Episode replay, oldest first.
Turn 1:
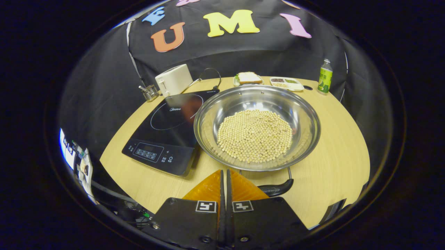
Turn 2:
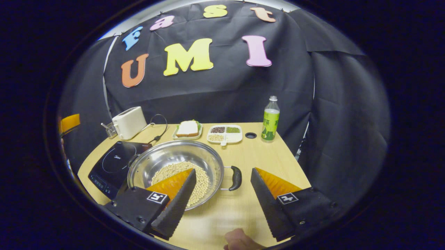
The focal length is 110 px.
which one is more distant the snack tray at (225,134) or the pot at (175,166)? The snack tray
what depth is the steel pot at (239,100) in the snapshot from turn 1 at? 0.318 metres
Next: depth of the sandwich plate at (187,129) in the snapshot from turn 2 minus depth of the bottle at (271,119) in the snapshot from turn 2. 0.129 metres
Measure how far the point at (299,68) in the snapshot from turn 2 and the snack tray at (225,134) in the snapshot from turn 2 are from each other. 0.736 metres
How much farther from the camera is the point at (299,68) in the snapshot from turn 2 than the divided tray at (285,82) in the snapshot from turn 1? 0.094 metres
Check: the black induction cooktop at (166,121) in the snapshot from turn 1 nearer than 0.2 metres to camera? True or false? False
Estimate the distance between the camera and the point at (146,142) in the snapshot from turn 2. 0.475 metres
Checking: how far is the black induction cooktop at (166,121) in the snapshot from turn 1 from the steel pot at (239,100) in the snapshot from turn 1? 0.233 metres
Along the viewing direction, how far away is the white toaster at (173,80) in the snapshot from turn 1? 0.485 metres
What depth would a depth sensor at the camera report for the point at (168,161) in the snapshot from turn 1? 0.210 metres
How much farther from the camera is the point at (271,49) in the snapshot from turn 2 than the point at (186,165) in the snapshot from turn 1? 0.318 metres
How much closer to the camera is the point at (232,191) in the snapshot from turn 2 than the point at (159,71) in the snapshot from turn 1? 0.443 metres
